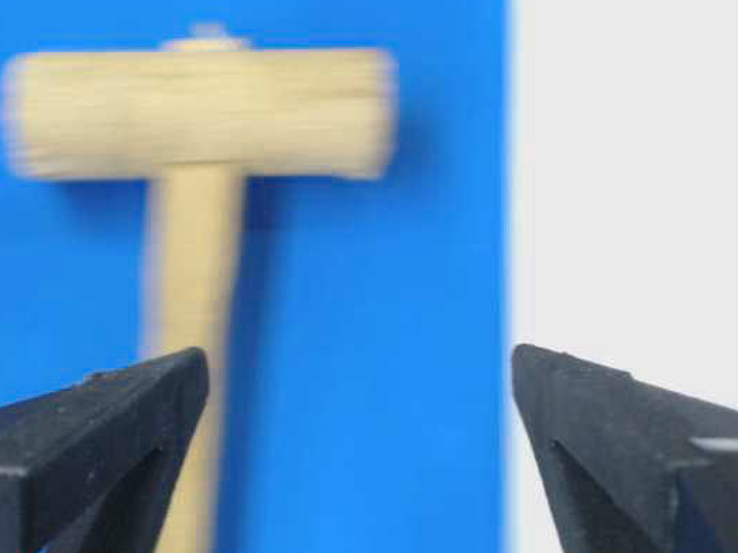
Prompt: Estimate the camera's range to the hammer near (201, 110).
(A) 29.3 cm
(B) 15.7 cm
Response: A

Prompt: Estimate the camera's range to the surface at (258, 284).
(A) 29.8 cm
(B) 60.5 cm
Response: A

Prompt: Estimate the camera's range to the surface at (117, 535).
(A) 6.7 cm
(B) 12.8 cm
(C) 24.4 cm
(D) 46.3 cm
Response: B

